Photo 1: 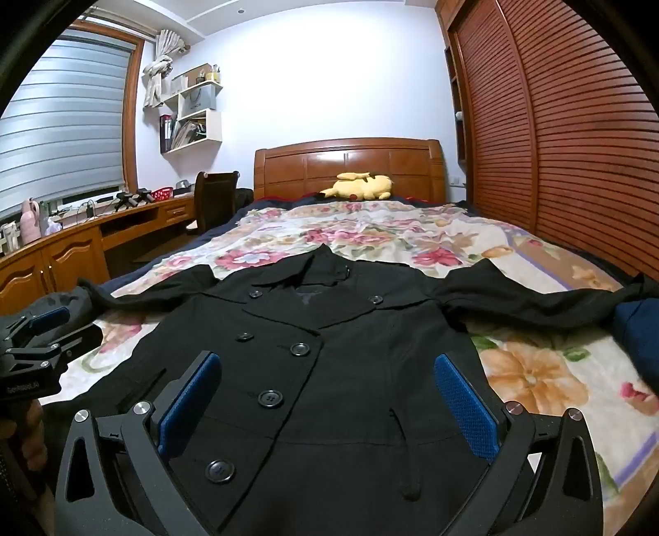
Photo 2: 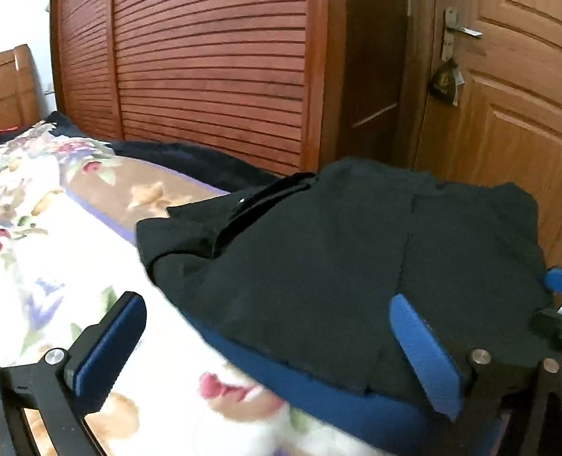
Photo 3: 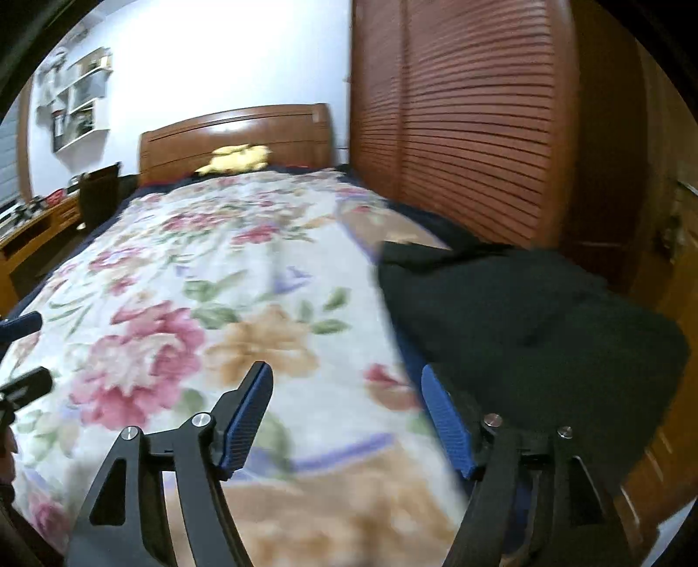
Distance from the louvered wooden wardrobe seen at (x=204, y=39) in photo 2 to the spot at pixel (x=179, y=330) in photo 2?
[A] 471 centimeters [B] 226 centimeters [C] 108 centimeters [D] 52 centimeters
D
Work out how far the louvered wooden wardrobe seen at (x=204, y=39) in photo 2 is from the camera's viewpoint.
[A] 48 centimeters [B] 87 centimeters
A
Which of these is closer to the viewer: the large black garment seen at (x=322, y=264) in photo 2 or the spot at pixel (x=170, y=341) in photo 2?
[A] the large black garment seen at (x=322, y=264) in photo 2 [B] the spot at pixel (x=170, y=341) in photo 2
A
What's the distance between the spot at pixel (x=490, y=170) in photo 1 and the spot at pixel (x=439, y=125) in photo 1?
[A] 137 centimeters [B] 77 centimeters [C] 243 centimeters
B
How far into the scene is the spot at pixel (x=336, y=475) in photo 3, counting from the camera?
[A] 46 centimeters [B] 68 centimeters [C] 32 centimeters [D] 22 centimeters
D
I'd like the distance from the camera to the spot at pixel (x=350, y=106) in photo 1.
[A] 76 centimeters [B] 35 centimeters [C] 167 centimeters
C
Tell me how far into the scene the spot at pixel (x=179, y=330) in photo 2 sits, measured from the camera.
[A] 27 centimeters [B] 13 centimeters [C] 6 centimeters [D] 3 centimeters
A
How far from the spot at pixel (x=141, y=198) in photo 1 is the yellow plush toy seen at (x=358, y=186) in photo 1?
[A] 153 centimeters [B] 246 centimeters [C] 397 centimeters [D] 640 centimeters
A
